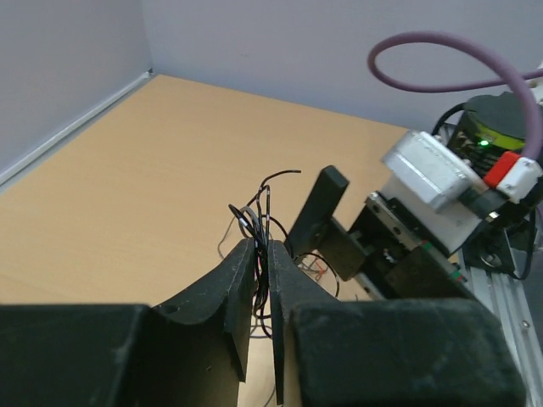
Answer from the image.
From the viewpoint of this photo, pixel (509,192) is 156 mm away.
Going straight from pixel (189,246) to pixel (323,334) covers 459 mm.
Pixel (526,187) is at a depth of 158 mm.
Pixel (198,263) sits 455 mm from the camera.
